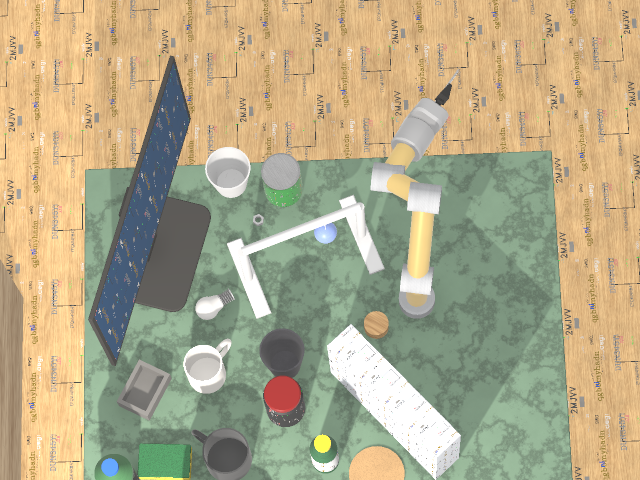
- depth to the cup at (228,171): 14.1 feet.
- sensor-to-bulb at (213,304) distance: 13.7 feet.
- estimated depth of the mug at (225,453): 13.5 feet.
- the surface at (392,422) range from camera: 13.2 feet.
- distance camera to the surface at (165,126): 13.2 feet.
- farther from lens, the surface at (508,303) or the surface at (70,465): The surface at (70,465).
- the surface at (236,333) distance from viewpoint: 13.8 feet.
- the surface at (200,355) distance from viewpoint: 13.7 feet.
